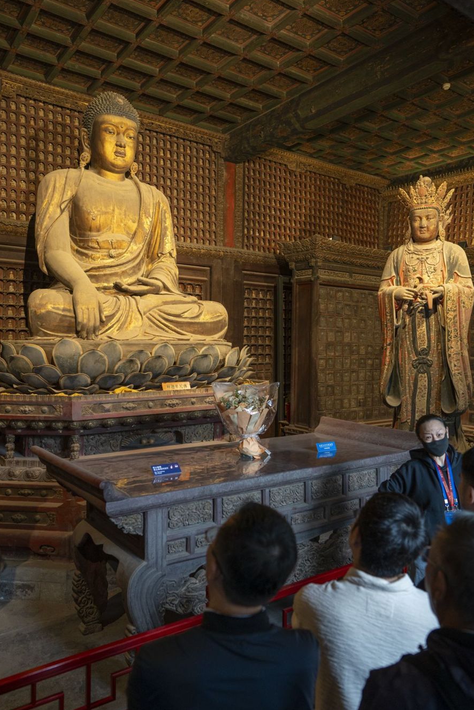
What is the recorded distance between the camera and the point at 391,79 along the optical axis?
5215 mm

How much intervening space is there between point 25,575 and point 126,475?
4.30 ft

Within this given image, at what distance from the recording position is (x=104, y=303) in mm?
4959

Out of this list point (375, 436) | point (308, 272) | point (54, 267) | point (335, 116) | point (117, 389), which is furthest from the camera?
point (308, 272)

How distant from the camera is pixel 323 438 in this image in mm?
3458

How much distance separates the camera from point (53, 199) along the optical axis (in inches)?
213

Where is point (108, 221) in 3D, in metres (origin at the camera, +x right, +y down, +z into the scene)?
(-1.33, -1.38, 5.63)

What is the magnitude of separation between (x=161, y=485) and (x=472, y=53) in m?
4.60

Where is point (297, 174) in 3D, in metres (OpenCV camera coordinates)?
(0.88, -2.64, 7.94)

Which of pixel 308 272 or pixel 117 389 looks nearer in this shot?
pixel 117 389

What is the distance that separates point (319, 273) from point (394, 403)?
2.47m

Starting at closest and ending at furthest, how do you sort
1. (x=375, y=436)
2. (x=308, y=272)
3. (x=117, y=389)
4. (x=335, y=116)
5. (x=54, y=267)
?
1. (x=375, y=436)
2. (x=117, y=389)
3. (x=54, y=267)
4. (x=335, y=116)
5. (x=308, y=272)

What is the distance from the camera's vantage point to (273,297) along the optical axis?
7761mm

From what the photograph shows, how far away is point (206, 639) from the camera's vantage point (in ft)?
3.49

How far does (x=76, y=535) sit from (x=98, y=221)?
12.4 ft

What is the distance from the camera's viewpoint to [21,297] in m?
5.96

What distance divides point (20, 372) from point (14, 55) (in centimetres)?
349

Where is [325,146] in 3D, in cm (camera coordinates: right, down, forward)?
(124, -294, 763)

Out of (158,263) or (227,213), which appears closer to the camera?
(158,263)

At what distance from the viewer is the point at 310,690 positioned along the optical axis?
1116mm

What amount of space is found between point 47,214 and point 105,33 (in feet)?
5.87

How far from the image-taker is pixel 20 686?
137cm

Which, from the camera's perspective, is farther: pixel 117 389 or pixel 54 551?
pixel 117 389
